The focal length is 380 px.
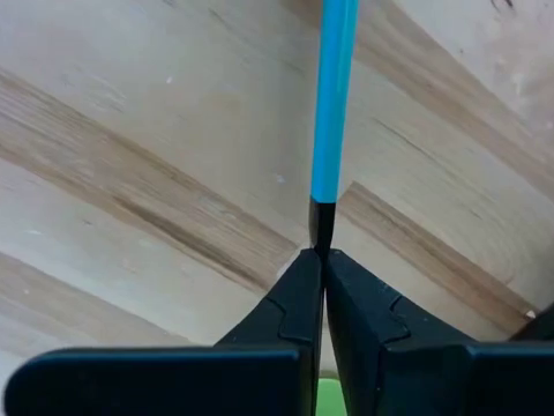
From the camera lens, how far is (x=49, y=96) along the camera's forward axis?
0.10m

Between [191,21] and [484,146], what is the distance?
3.55 inches

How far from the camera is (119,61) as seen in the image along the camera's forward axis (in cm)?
10.1

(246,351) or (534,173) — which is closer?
(246,351)

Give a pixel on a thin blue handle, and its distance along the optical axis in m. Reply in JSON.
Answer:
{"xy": [332, 104], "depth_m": 0.099}

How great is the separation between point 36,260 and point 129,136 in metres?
0.06

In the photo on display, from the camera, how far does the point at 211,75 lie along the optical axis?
0.10 metres

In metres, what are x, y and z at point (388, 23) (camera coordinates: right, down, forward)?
(0.029, -0.048, 0.096)

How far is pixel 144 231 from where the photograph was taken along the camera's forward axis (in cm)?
12.4

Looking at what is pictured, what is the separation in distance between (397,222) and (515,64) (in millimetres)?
56

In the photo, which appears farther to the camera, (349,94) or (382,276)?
(382,276)

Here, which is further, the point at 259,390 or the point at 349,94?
the point at 349,94

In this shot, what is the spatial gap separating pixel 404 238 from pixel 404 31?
63mm

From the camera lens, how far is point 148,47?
3.92 inches

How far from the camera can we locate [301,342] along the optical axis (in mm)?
59

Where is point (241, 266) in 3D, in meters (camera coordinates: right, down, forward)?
(-0.012, 0.020, 0.129)

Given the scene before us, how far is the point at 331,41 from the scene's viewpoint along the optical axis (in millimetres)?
95

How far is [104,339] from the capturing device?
0.473 feet
